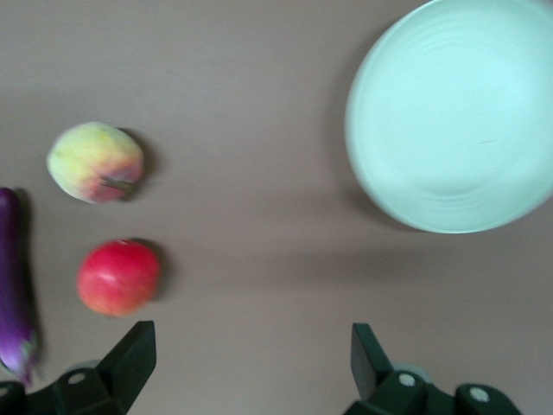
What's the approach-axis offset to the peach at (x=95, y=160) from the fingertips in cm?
14.9cm
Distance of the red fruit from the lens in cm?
32.9cm
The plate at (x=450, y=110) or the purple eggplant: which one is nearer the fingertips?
the plate
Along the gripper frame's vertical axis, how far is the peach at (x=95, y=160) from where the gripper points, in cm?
8.7cm up
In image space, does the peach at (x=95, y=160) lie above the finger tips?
yes
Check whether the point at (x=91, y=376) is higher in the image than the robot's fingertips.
no
